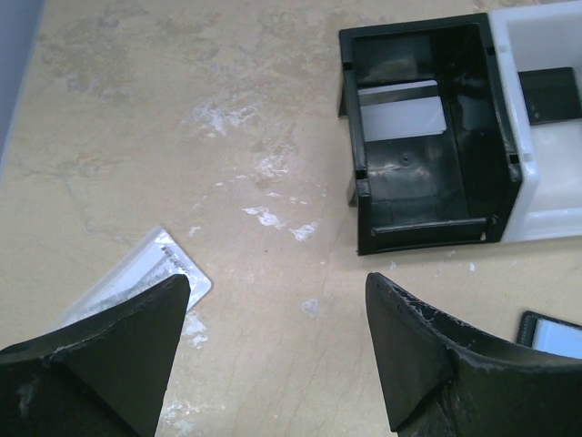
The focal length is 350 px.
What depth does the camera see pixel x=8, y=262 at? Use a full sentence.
The distance from the camera to pixel x=8, y=262 comes out to 13.9 in.
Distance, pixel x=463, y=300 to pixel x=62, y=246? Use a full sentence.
The estimated distance from pixel x=62, y=246 to pixel x=463, y=300 is 15.3 in.
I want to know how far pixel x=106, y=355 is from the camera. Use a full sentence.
Pixel x=106, y=355 sits 3.2 in from the camera.
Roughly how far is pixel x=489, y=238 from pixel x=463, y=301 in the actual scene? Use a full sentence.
The 3D distance between pixel x=489, y=238 and pixel x=463, y=301 comes to 2.5 in.
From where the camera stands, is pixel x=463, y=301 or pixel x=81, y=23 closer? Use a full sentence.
Of pixel x=463, y=301 and pixel x=81, y=23, the one in front from the camera's view is pixel x=463, y=301.
